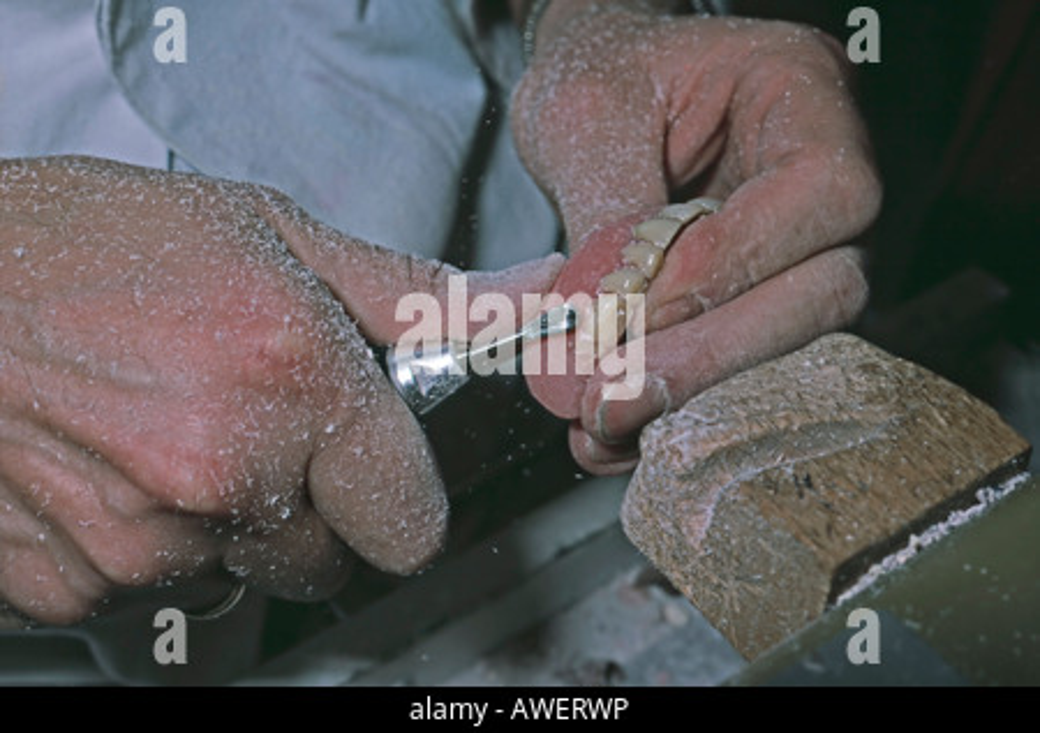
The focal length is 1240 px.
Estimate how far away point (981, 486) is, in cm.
25.9
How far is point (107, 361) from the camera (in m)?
0.259
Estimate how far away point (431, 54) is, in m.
0.393
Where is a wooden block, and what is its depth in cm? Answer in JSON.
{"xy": [807, 479], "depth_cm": 25.6}
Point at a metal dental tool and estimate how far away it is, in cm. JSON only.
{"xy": [461, 357], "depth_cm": 28.5}
